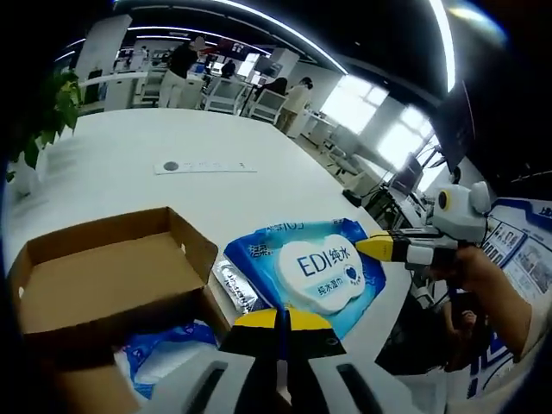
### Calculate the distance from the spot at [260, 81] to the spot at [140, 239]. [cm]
363.9 cm

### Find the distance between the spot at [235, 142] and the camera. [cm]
61.5 cm

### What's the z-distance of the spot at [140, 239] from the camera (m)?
0.205 m

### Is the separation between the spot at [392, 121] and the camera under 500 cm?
yep

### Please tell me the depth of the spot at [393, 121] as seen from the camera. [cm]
330.4 cm

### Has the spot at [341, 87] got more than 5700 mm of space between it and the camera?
nope

